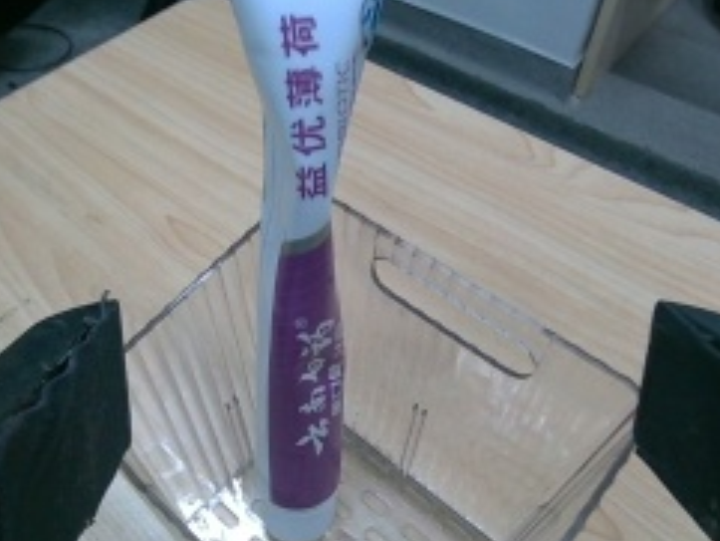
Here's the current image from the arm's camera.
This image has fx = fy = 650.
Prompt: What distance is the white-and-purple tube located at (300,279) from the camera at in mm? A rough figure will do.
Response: 159 mm

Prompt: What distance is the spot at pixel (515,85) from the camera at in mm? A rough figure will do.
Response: 1446 mm

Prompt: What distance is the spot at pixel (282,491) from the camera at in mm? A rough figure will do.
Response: 208 mm

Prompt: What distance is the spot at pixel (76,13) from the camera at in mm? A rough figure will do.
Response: 1620 mm

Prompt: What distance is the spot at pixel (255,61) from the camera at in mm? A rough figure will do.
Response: 135 mm

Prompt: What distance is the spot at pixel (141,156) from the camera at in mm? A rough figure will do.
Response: 367 mm

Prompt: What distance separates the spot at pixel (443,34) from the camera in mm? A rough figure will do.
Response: 1521 mm

